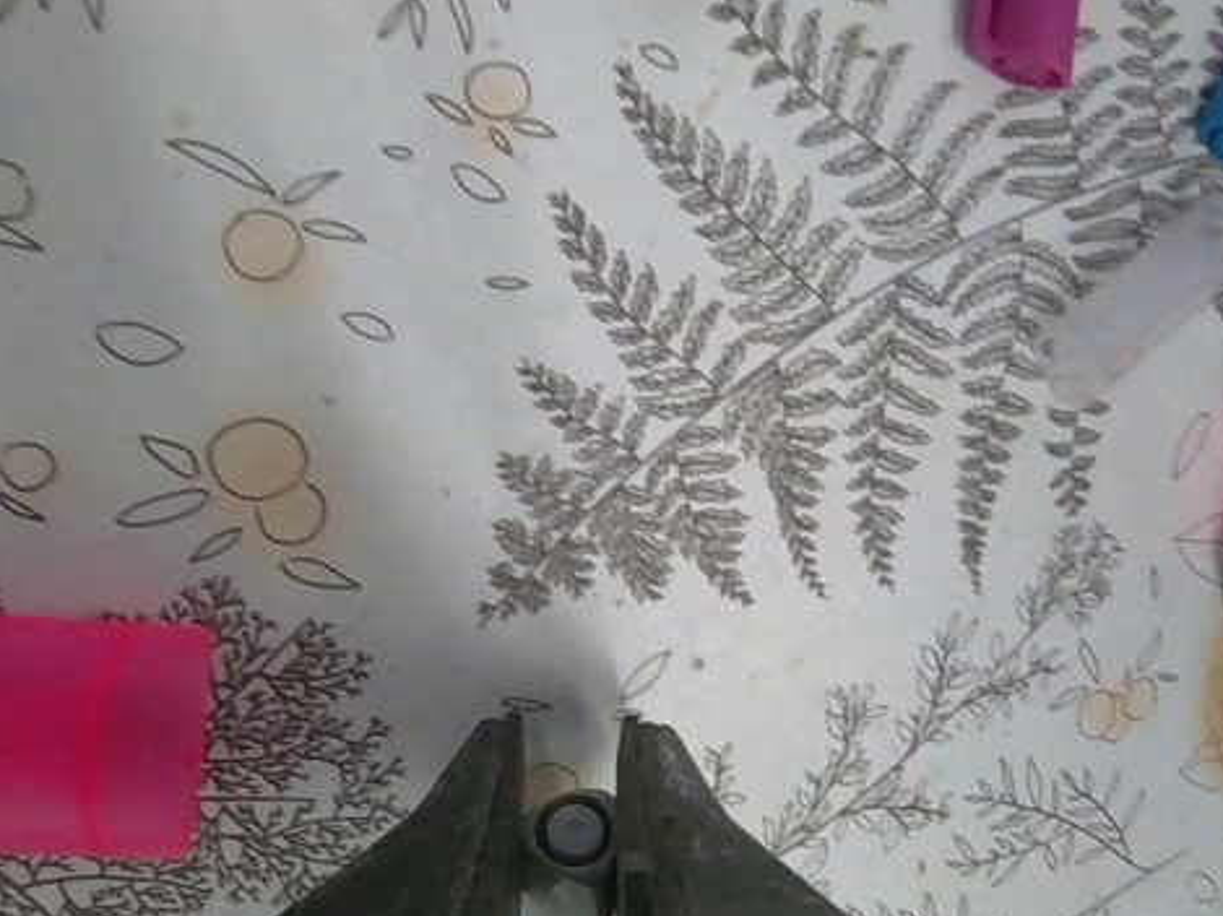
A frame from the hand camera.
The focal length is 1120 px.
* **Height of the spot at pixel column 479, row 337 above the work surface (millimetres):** 0
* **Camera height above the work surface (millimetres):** 137
